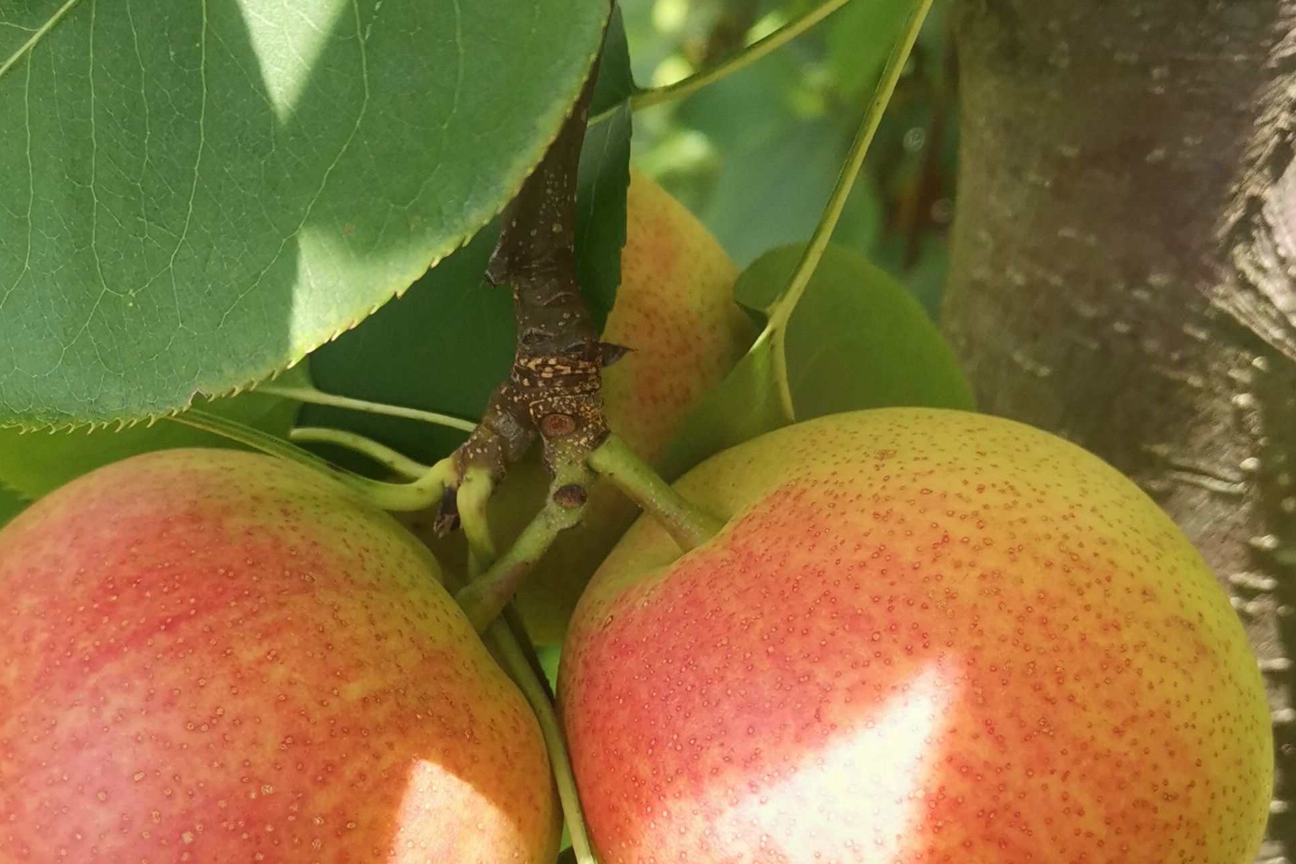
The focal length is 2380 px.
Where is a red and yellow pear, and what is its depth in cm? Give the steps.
Position in the image: (918, 744)
Endpoints: (563, 658), (1263, 825)
Span in the image = √((1263 - 563)² + (825 - 658)²) = 720 px
Actual span ≈ 6.6 cm
Distance from the camera = focal length × actual span / span in the image = 2380 × 6.6 / 720 = 21.8 cm
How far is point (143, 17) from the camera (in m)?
0.189
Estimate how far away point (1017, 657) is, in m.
0.212
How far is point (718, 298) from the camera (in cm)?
27.1
